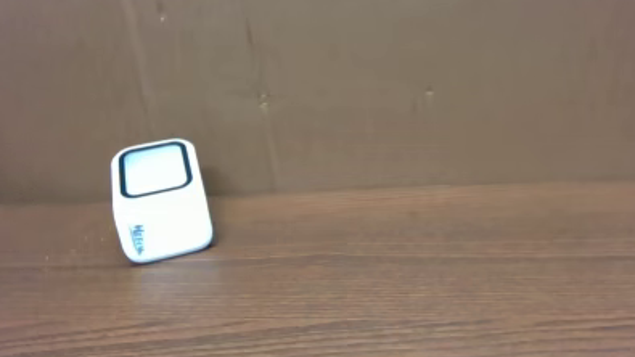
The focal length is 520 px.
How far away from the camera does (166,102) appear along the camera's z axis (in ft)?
2.113

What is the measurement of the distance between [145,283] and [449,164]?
0.356 metres

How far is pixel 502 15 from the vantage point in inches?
21.11

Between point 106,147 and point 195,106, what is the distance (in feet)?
0.457

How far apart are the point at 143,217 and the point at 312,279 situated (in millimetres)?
179

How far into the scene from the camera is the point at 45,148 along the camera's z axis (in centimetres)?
70.3

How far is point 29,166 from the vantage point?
0.719 m

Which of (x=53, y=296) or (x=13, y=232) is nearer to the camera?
(x=53, y=296)

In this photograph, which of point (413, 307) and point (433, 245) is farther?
point (433, 245)

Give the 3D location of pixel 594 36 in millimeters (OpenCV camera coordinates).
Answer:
(284, -146, 527)

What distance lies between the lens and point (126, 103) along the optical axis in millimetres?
654

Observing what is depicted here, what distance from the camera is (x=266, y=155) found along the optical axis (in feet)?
2.124

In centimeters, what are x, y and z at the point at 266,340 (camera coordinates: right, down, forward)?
(-3.9, 12.4, 39.8)

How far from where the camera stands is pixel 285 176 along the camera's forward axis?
0.654m

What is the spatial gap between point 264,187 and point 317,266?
204 mm

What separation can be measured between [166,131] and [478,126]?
0.376m

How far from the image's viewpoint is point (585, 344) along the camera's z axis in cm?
34.6

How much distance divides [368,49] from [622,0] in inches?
10.18

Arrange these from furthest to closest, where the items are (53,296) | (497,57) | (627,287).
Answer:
(497,57) → (53,296) → (627,287)

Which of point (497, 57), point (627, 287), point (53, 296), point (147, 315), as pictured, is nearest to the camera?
point (627, 287)

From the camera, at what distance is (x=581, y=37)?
1.739 ft

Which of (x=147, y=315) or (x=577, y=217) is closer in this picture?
(x=147, y=315)

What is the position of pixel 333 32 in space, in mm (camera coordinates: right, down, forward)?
(18, -158, 575)
